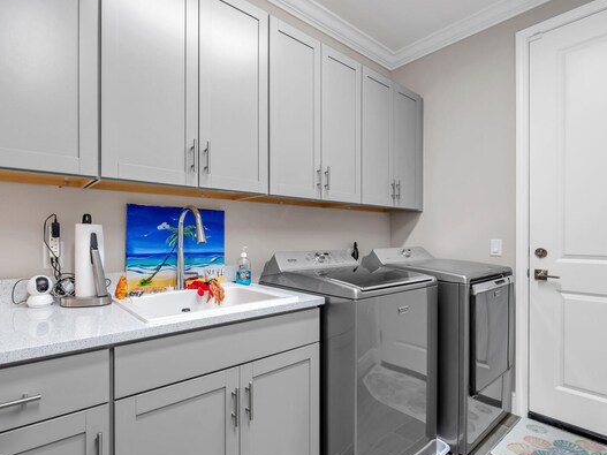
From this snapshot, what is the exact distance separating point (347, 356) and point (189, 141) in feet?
3.81

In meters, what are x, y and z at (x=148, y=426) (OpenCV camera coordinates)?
(-0.49, 0.63, 1.06)

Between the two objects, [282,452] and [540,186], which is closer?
[282,452]

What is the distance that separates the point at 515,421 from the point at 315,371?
160cm

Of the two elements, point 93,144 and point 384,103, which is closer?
point 93,144

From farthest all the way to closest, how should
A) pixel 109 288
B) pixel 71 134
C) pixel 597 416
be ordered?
1. pixel 597 416
2. pixel 109 288
3. pixel 71 134

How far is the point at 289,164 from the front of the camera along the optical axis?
6.23ft

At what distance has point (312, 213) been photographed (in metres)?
2.50

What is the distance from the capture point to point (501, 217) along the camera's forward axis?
2478 millimetres

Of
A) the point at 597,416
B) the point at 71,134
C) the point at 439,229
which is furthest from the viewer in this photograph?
the point at 439,229

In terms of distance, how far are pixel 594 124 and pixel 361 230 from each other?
1.54 m

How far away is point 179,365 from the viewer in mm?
1125

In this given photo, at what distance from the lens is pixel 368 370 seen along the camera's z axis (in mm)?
1520

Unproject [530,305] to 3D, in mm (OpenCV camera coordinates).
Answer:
(1461, 510, 2326)

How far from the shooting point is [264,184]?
179cm

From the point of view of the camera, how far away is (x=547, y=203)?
228 cm

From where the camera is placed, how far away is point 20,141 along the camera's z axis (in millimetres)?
1124

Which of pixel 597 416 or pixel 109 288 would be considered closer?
pixel 109 288

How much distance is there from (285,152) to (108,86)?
2.84 feet

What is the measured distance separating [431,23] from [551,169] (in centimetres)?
135

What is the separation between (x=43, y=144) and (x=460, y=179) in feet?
8.40

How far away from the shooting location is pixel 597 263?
2.09 metres

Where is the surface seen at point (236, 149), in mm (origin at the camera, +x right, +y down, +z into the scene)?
(-323, -373, 1672)
